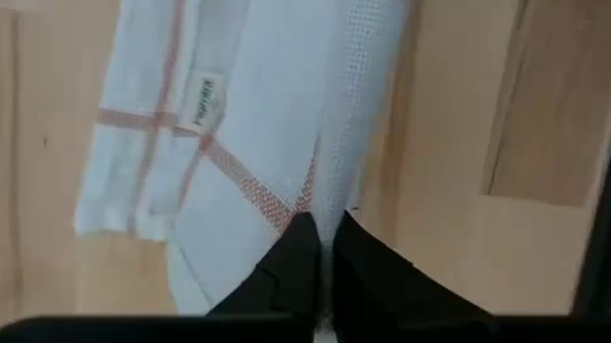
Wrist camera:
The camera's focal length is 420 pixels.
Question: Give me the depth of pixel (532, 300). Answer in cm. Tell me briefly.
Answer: From the lens, pixel (532, 300) is about 20.0 centimetres away.

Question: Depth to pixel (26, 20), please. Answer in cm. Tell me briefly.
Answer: Measured from the camera, pixel (26, 20) is 17.2 centimetres away.

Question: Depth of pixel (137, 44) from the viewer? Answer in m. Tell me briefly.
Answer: Looking through the camera, pixel (137, 44) is about 0.175 metres away.

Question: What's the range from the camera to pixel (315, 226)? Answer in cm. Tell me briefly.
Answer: Pixel (315, 226) sits 9.6 centimetres from the camera.

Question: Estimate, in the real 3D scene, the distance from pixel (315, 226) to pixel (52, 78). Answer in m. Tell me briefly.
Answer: Between pixel (315, 226) and pixel (52, 78), the distance is 0.148 metres.

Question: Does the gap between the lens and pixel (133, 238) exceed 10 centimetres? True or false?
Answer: true

